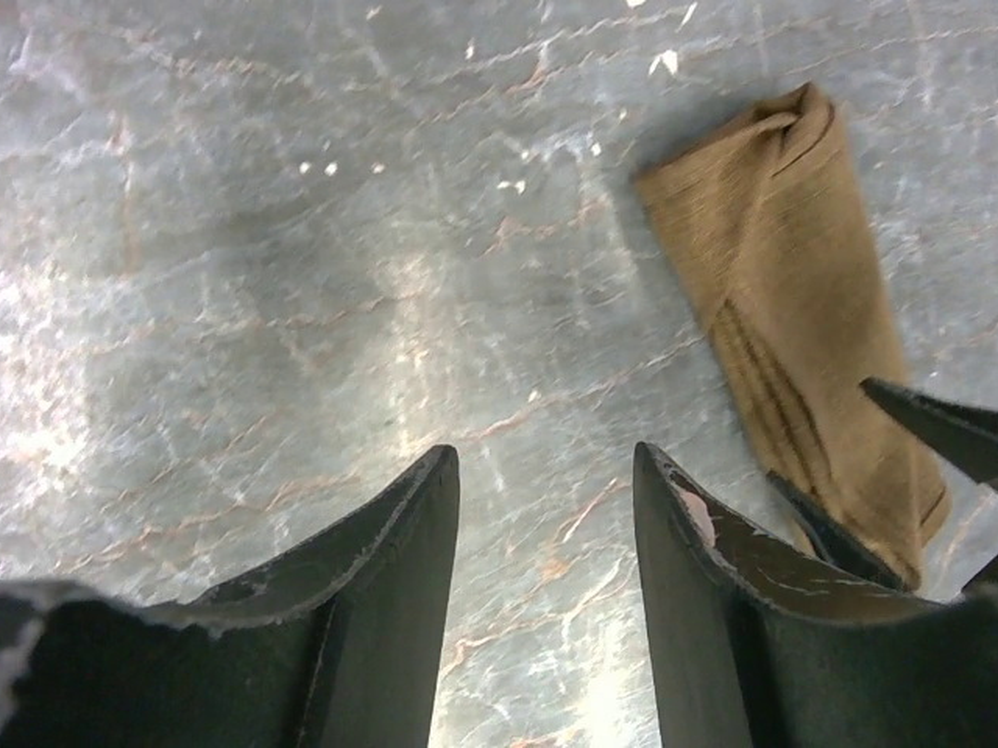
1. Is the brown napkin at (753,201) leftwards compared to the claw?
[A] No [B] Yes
A
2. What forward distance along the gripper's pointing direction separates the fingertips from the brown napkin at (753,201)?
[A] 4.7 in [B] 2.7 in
A
